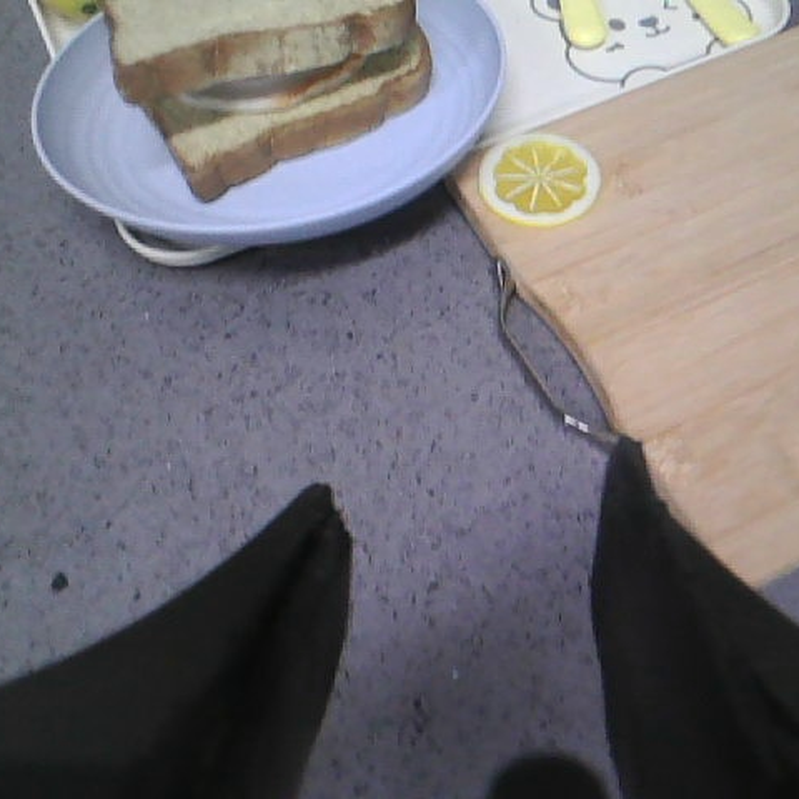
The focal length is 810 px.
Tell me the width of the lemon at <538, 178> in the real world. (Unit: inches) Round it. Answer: around 2 in
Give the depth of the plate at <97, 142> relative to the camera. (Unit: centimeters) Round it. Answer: around 40 cm
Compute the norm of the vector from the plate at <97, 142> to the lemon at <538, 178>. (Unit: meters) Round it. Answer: around 0.22 m
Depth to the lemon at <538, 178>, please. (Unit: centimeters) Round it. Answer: around 38 cm
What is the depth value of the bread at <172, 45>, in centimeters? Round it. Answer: around 34 cm
